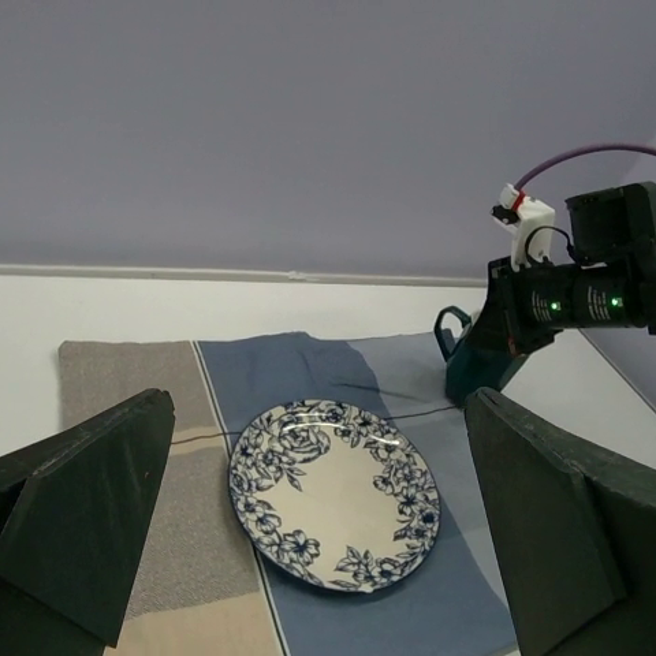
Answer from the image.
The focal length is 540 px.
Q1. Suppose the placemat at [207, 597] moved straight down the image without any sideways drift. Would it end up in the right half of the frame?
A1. No.

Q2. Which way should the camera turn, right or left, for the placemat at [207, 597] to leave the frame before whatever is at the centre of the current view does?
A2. Right.

